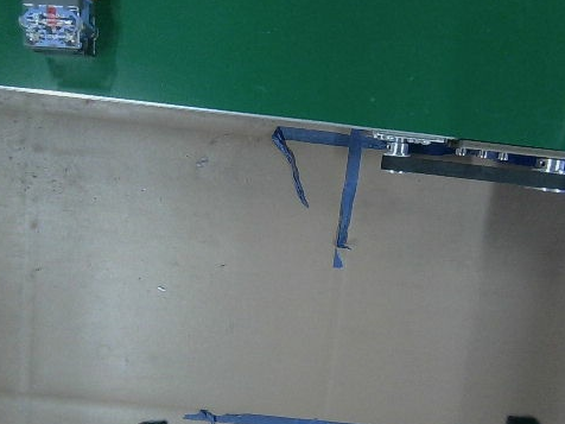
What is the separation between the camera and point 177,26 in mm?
354

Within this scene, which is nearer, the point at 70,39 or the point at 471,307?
the point at 70,39

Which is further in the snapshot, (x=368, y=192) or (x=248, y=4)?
(x=368, y=192)

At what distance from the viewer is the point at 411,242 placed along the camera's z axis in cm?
44.1

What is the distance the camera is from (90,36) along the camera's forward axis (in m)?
0.351

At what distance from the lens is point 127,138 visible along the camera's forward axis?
0.431 metres

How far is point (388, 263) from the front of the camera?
0.443 meters

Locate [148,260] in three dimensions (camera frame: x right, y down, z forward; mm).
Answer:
(-107, 39, 443)

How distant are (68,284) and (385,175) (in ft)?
0.879

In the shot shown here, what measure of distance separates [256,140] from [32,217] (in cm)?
18.7

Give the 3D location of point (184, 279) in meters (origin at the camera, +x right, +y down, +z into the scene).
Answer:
(-0.079, 0.055, 0.445)

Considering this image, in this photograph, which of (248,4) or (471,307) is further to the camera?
(471,307)

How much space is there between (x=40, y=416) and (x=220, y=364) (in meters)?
0.157

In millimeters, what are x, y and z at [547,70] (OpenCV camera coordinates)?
(172, -91, 357)

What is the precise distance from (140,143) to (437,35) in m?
0.230

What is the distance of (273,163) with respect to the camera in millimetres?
434

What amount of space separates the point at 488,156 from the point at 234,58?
0.180 metres

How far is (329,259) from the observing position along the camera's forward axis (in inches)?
17.44

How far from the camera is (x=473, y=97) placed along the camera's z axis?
14.11 inches

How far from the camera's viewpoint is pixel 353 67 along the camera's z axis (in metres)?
0.357

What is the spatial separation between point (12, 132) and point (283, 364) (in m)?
0.281
